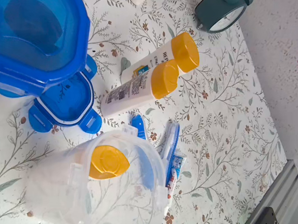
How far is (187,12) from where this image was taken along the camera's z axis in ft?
1.80

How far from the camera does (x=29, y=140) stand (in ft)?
0.86

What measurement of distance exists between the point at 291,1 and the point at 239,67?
0.20 meters

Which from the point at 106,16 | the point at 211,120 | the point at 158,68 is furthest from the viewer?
the point at 211,120

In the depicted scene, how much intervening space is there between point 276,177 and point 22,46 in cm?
67.7

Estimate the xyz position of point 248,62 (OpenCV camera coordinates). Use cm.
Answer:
(24.1, -11.3, 69.7)

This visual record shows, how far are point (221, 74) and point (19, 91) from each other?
1.663 feet

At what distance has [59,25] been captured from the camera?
0.17 meters

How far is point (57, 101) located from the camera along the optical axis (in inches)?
11.48

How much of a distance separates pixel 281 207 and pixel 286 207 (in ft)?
0.09

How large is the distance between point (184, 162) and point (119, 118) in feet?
0.45

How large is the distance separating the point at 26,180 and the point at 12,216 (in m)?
0.04

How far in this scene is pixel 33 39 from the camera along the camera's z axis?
0.517 ft

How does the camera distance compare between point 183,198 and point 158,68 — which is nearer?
point 158,68

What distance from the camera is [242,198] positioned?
0.54m

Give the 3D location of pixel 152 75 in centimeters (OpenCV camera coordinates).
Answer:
(0.1, -3.6, 27.8)

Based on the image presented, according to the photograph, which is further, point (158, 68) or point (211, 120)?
point (211, 120)

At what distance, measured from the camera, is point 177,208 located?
1.319 ft

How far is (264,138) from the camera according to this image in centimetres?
65.9

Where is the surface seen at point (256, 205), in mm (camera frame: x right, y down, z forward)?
(223, 190, 571)

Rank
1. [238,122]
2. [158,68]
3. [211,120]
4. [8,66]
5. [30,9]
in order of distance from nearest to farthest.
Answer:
[8,66]
[30,9]
[158,68]
[211,120]
[238,122]

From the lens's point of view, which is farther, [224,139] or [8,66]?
[224,139]

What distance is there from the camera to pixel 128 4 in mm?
430
